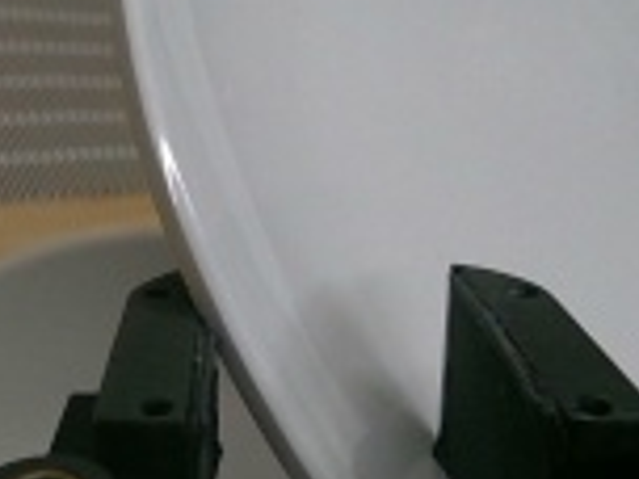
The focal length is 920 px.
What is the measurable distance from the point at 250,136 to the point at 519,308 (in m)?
0.050

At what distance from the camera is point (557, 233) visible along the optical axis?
0.181m

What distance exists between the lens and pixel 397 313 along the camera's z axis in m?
0.130

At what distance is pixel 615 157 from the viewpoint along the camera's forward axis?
201 mm

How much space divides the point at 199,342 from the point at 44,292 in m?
0.115

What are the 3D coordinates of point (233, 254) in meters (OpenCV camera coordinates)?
(-0.009, 0.002, 0.097)

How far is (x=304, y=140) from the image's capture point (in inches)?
5.48

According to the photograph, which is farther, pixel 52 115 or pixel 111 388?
pixel 52 115

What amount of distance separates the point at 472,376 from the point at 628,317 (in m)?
0.099

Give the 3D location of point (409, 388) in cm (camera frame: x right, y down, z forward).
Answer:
(1.1, 1.9, 11.8)

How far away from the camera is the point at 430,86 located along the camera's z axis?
0.175m

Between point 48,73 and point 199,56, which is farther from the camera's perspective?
point 48,73

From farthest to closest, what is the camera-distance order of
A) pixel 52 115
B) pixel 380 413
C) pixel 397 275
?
pixel 52 115, pixel 397 275, pixel 380 413

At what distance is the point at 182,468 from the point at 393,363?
0.051 metres

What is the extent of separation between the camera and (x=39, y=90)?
23.9 cm

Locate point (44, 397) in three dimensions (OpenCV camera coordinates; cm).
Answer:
(-5.7, 3.2, 18.2)

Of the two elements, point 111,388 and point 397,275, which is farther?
point 397,275

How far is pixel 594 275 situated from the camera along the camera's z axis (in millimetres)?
182

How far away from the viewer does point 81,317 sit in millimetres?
197

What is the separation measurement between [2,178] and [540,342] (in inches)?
6.41

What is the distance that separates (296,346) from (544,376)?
3.2cm

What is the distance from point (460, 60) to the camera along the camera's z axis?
18.4 centimetres

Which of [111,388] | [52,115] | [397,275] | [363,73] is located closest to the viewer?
[111,388]
